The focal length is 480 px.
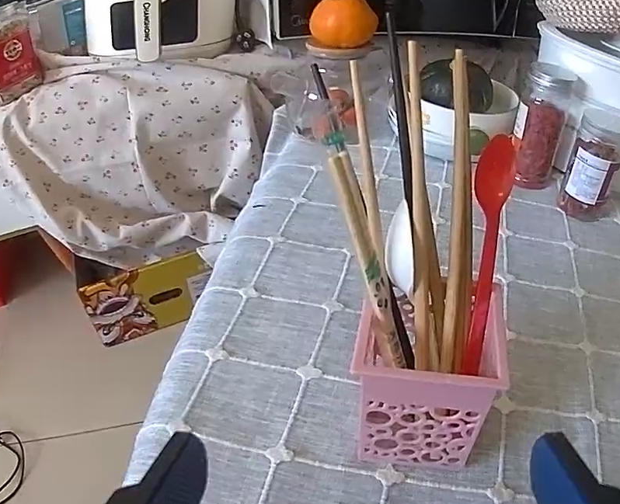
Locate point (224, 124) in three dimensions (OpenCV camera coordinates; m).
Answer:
(-0.126, -0.186, 0.672)

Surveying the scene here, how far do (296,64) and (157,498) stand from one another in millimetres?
665

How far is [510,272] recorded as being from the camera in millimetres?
414

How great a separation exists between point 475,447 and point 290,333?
165mm

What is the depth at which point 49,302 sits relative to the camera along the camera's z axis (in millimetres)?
869

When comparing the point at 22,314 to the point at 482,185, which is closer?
the point at 482,185

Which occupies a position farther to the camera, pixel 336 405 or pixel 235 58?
pixel 235 58

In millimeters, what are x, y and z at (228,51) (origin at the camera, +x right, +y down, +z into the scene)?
(-134, -317, 702)

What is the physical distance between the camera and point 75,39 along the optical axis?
0.659 m

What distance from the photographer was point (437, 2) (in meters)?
0.626

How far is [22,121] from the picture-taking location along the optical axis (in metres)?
0.599

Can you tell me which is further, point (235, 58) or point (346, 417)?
point (235, 58)

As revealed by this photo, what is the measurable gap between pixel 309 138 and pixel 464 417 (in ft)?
1.511

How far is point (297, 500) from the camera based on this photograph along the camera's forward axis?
0.260m

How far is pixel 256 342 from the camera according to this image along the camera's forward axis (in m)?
0.362

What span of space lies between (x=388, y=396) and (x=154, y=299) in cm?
60.9

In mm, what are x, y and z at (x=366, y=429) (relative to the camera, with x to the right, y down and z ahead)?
(31, 99, 255)

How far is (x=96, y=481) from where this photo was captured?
1.916 feet

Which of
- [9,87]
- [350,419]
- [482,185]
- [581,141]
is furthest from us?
[9,87]

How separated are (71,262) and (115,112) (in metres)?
0.329

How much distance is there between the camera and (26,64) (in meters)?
0.610

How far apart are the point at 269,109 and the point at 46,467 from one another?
0.633 meters

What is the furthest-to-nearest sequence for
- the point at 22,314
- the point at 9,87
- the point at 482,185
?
the point at 22,314 > the point at 9,87 > the point at 482,185
